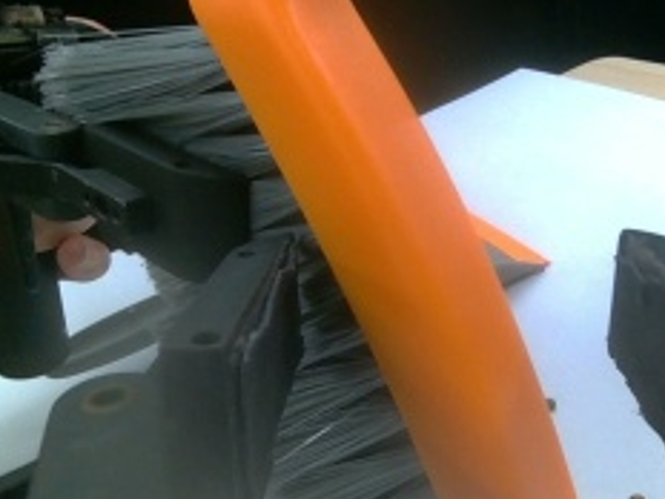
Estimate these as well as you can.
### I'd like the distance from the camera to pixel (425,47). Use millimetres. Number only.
996

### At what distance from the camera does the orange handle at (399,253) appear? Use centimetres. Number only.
9.0

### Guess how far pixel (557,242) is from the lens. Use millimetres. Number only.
339

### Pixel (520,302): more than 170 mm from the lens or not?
yes

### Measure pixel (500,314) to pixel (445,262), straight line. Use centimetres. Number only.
1.4

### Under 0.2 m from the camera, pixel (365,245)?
yes

